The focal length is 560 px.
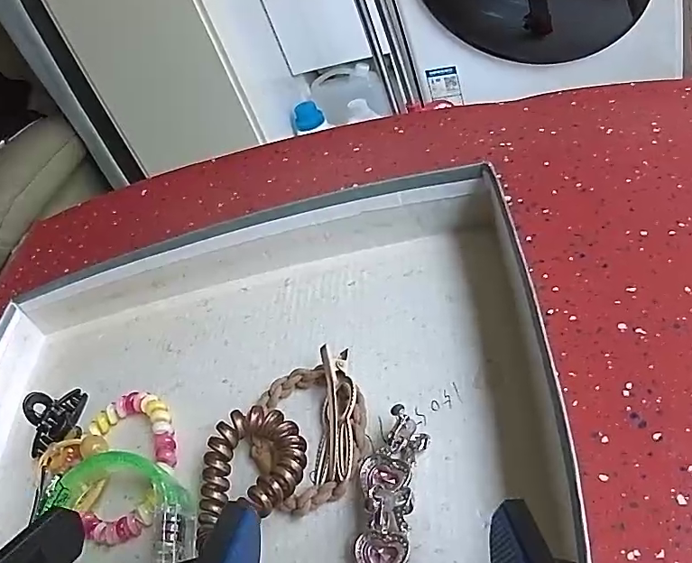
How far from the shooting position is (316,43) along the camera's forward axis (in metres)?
1.141

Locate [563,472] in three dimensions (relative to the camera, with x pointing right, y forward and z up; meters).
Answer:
(0.060, 0.138, -0.051)

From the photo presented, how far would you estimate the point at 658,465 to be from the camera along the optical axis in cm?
15.6

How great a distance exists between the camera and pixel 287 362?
9.21 inches

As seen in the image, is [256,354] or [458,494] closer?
[458,494]

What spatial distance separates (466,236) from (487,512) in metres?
0.133

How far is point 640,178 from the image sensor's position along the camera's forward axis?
0.841 ft

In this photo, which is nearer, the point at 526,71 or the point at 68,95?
the point at 68,95

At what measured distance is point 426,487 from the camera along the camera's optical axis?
0.174 meters

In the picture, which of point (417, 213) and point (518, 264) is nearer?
point (518, 264)

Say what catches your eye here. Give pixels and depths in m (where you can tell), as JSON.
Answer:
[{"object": "brown coil hair tie", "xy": [259, 455]}, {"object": "heart pendant", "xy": [382, 546], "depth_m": 0.159}]

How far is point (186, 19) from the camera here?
2.623 feet

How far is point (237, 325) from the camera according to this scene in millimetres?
261

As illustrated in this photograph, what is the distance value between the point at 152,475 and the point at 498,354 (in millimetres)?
138

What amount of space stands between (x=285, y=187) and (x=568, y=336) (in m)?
0.207

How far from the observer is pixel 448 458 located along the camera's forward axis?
179 mm

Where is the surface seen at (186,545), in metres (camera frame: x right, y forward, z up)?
(-0.059, 0.177, -0.093)

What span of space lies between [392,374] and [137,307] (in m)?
0.165
